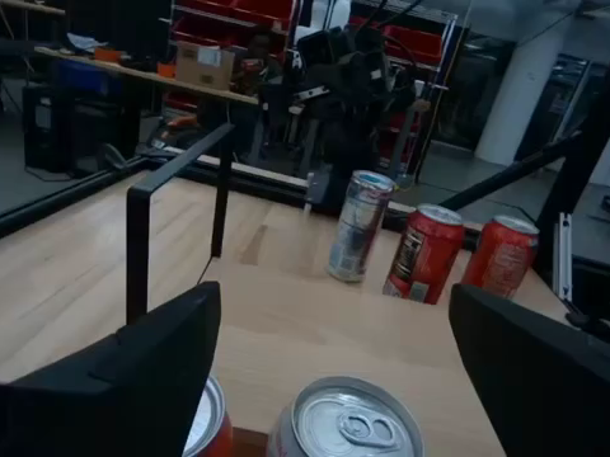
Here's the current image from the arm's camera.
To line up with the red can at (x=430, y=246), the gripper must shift right.
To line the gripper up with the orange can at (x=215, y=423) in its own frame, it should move 4.2 centimetres to the left and 6.4 centimetres down.
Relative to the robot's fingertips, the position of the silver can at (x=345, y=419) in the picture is lower.
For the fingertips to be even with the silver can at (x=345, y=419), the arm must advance 3.6 centimetres.
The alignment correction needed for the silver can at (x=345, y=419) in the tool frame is 0.8 centimetres to the right and 7.5 centimetres down.
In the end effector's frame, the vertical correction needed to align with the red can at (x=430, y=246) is 11.4 centimetres down.
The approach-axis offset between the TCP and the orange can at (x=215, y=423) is 2.3 centimetres.
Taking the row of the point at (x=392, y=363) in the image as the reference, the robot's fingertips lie above it.
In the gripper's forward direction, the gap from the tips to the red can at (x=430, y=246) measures 32.4 centimetres.
